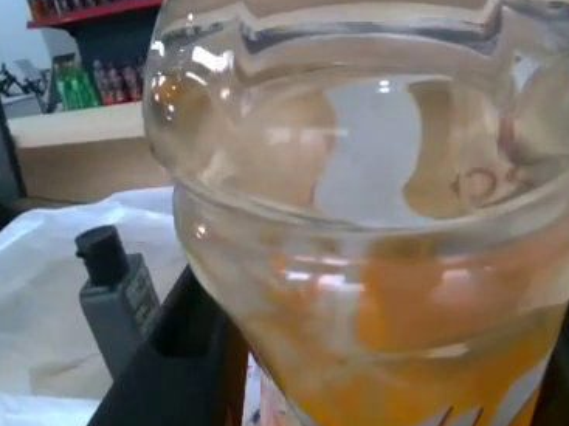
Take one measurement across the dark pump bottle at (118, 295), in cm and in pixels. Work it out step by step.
Real span ≈ 5.8 cm
Opposite edges: (83, 311), (151, 282)
Apparent span = √((151 − 83)² + (311 − 282)²) = 74 px
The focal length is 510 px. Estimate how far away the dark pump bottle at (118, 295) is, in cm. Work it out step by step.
Distance from the camera = focal length × real span ÷ apparent span = 510 × 5.8 ÷ 74 = 40.0 cm
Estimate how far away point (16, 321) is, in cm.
43.8
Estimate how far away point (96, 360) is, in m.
0.473
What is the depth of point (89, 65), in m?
2.385
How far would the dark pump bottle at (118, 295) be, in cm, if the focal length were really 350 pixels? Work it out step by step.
Distance from the camera = focal length × real span ÷ apparent span = 350 × 5.8 ÷ 74 = 27.4 cm
